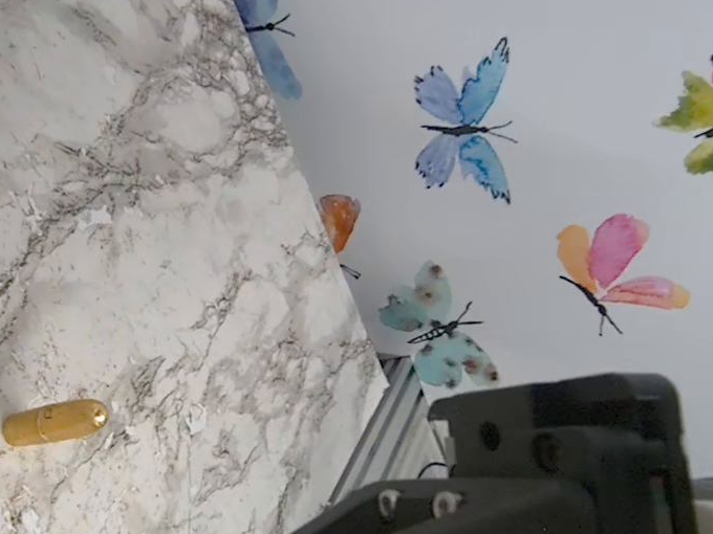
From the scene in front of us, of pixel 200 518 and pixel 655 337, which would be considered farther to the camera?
pixel 655 337

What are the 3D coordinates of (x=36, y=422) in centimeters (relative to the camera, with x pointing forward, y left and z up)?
(34.0, 16.8, -7.7)

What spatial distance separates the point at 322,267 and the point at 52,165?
1.101 feet

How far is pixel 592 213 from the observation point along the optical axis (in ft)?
2.446

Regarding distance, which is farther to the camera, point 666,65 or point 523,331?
point 523,331

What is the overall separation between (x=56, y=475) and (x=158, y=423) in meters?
0.095

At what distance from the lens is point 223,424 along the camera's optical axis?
522mm

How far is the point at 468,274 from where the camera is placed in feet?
2.635

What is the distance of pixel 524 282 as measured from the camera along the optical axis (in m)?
0.790

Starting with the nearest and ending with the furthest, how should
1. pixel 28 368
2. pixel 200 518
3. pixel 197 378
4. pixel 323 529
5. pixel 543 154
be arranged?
pixel 323 529 → pixel 28 368 → pixel 200 518 → pixel 197 378 → pixel 543 154

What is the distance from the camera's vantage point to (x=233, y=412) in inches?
21.09

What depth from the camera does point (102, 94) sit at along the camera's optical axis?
0.483 m

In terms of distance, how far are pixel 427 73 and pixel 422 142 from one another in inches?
2.51

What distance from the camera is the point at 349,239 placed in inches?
32.59

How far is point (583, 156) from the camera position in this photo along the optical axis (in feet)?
2.389

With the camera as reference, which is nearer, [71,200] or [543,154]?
[71,200]

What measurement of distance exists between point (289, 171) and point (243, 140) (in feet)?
0.241

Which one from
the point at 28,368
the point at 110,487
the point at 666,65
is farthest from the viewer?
the point at 666,65

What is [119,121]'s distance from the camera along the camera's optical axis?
491 millimetres

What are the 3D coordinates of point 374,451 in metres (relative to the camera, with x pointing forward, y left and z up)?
(0.728, -0.013, -0.177)

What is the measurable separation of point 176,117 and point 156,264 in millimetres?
126

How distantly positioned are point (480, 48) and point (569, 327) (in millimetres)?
279

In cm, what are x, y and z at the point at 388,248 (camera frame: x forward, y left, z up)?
(81.9, -2.7, 1.6)
